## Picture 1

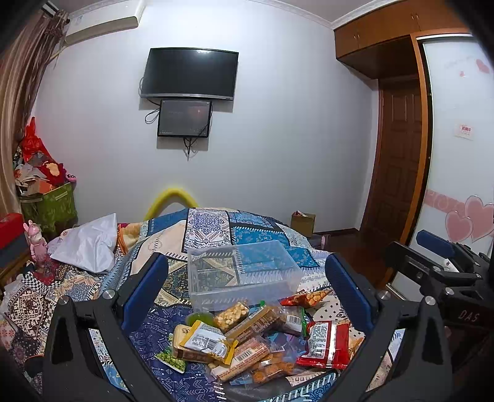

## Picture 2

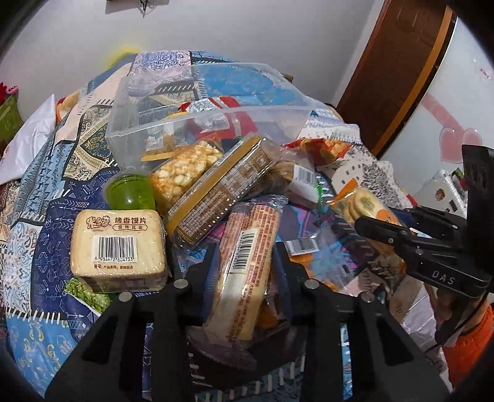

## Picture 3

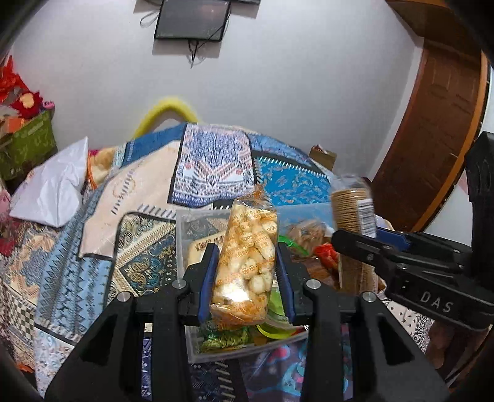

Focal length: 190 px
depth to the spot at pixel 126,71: 777 mm.
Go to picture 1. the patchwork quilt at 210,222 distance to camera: 707 mm.
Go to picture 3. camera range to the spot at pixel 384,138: 1595 mm.
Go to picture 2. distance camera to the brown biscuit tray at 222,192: 148 mm.
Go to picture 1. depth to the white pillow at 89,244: 650 mm.
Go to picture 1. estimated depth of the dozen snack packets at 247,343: 243 mm.
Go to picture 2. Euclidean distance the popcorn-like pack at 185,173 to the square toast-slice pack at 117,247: 85 mm.
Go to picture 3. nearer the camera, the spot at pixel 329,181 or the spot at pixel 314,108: The spot at pixel 329,181.
